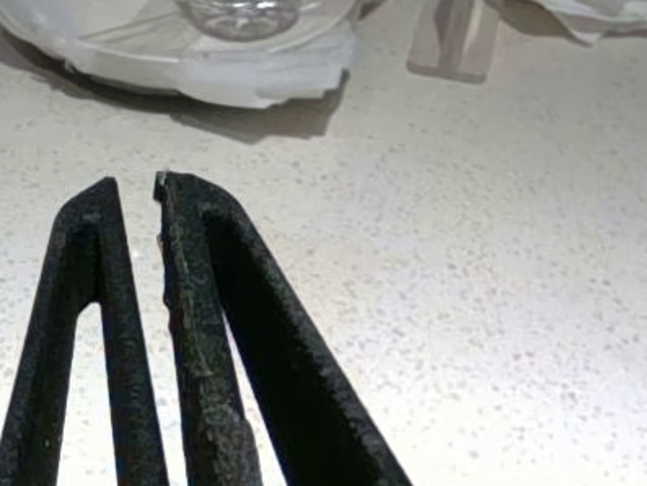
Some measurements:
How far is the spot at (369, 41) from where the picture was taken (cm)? It's 64.4 cm away.
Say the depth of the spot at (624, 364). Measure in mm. Depth: 470 mm.
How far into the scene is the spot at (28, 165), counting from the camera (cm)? Estimated at 51.9 cm.
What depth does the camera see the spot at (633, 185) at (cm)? The spot at (633, 185) sits about 56.5 cm away.
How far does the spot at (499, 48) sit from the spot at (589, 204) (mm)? Around 142 mm.
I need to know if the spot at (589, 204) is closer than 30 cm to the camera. No
